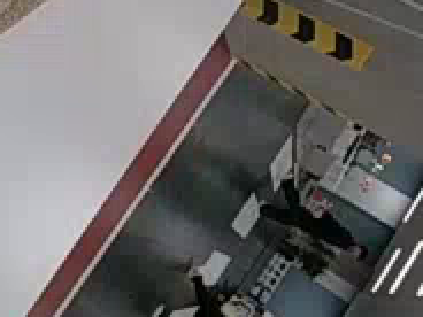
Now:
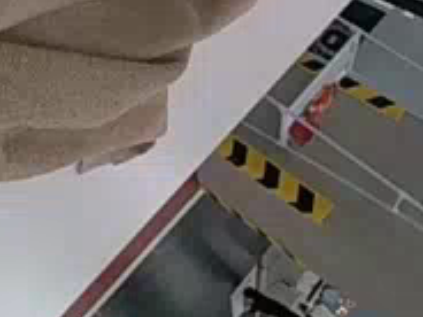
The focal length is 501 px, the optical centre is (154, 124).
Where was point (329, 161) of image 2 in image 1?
[366, 4]
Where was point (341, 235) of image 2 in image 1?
[384, 75]
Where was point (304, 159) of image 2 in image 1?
[339, 6]
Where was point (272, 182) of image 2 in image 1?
[307, 35]
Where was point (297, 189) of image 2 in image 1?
[334, 38]
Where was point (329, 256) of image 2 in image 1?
[372, 100]
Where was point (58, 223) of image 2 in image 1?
[148, 19]
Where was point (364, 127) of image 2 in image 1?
out of view
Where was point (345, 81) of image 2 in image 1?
out of view
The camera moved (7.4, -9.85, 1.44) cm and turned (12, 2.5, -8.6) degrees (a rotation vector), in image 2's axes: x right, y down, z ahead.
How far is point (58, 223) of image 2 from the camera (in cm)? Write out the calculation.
In image 1: (148, 19)
Lens distortion: small
With the camera's turn undone = (148, 19) rotated by (-12, -2.5, 8.6) degrees = (134, 124)
Parallax in y = 124 − 223 = -99 px
Pixels from centre = 124 − 124 = 0 px
Depth = (focal length × move down − pixels from centre × move ahead) ÷ parallax = (501 × (-9.85) − 0 × 1.44) ÷ (-99) = (-4934.85 − 0) ÷ (-99) = -4934.85 ÷ (-99) = 49.8 cm
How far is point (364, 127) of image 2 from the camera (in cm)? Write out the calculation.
In image 1: out of view, so can't triangulate
Depth ≈ 237.0 cm
